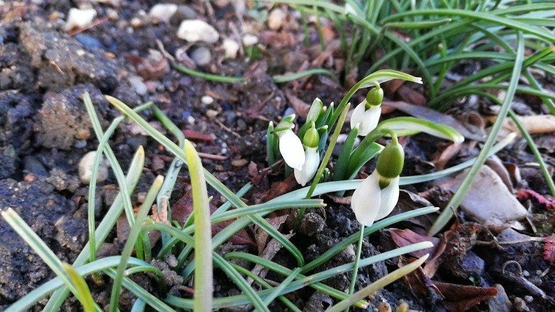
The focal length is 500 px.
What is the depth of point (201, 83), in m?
0.320
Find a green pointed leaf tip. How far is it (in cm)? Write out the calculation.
Location: (420, 127)
Edge pixels: (380, 123), (464, 137)
Size in the image = √((464 - 380)² + (137 - 123)²) = 85 px
Actual size ≈ 2.9 cm
Depth = focal length · actual size / size in the image = 500 · 2.9 / 85 = 17.1 cm
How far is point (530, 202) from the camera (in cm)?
26.4
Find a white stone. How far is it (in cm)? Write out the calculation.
Location: (197, 31)
Edge pixels: (179, 28), (219, 35)
Size in the image = √((219 - 179)² + (35 - 28)²) = 41 px
Actual size ≈ 2.8 cm
Depth = focal length · actual size / size in the image = 500 · 2.8 / 41 = 34.1 cm
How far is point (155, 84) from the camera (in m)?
0.307
